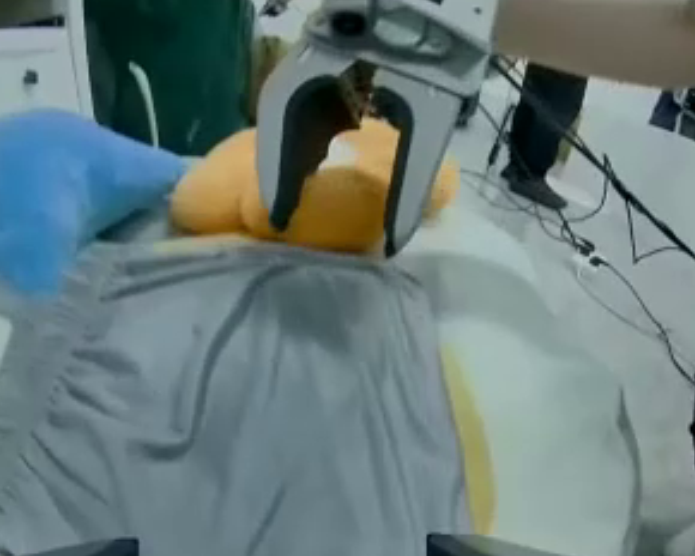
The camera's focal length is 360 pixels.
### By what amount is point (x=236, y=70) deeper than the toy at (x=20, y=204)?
40.9 inches

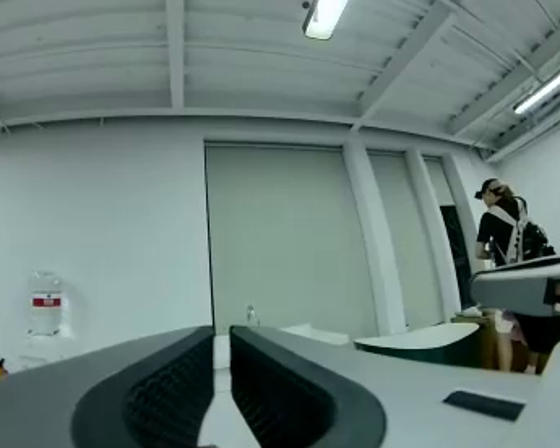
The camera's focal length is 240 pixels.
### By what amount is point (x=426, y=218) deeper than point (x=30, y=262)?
65.5 inches

